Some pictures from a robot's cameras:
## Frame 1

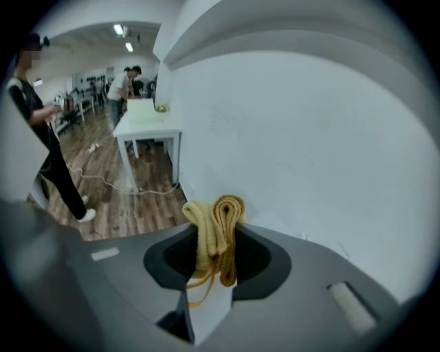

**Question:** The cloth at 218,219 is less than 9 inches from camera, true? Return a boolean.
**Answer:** True

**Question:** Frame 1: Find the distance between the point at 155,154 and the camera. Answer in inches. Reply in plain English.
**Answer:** Somewhere near 65.2 inches.

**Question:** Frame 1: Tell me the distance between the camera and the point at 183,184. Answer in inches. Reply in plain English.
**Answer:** Approximately 42.7 inches.

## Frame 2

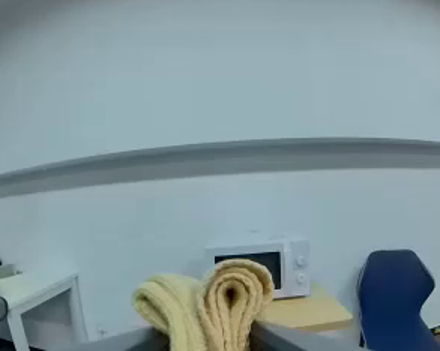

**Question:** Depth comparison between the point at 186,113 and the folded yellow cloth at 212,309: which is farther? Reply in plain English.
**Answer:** The point at 186,113, I'd say.

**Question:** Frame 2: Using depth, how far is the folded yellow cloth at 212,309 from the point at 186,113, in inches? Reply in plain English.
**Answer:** I get 49.6 inches.

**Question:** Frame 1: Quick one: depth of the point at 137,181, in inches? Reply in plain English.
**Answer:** 47.2 inches from the camera.

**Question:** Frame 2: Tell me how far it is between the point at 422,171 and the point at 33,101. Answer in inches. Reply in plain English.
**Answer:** 109.0 inches

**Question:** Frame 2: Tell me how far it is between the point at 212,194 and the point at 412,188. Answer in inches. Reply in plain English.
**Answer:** 53.8 inches or so.

